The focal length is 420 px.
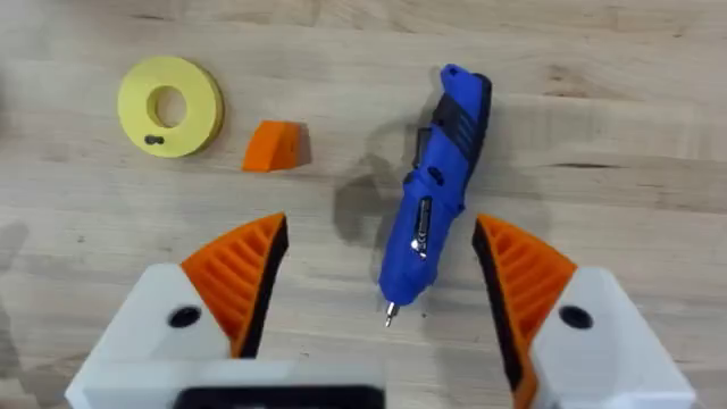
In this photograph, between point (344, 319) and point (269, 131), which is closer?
point (269, 131)

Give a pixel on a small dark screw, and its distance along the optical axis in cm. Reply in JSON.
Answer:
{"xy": [153, 141], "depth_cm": 36.1}

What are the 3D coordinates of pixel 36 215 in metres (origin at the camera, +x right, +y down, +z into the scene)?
(-0.321, 0.016, 0.402)

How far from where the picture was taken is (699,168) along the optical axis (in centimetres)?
36.5

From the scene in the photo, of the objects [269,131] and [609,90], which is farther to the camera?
[609,90]

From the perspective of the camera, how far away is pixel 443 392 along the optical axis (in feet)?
1.32

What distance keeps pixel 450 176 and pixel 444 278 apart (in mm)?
106

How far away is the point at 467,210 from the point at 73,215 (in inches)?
14.80

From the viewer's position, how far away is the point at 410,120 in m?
0.37

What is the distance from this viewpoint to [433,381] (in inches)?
15.82

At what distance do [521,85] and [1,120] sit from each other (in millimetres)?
483

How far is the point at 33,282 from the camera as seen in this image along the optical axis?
1.348 ft

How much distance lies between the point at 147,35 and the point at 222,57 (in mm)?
72

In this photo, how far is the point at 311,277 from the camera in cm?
39.6

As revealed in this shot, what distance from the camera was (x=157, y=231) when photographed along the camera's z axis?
39.8cm

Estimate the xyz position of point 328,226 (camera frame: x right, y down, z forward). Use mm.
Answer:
(-37, 26, 389)

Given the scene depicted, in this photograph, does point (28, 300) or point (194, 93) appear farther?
point (28, 300)

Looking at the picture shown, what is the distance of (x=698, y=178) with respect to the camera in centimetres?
36.6
